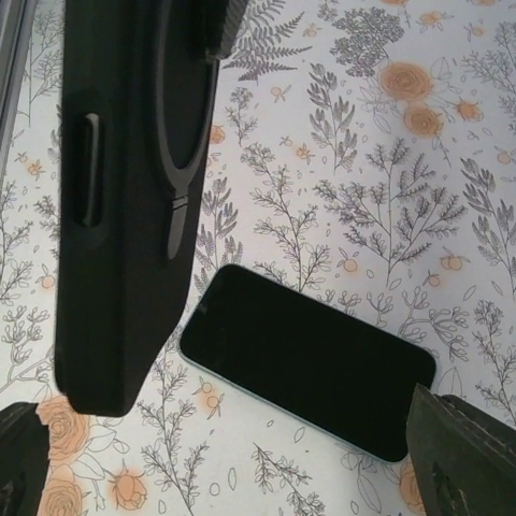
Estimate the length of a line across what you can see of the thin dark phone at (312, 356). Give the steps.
True span ≈ 6.7 cm
Edge pixels: (287, 410), (335, 310)
Span in pixels = √((335 - 287)² + (410 - 310)²) = 111 px
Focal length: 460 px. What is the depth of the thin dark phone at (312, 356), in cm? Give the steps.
Distance from the camera = focal length × true span / span in pixels = 460 × 6.7 / 111 = 27.8 cm
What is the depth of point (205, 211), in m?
0.329
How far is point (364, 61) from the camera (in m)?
0.382
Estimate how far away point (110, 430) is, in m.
0.272
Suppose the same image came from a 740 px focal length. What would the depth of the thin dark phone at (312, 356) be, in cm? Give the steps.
Distance from the camera = focal length × true span / span in pixels = 740 × 6.7 / 111 = 44.7 cm
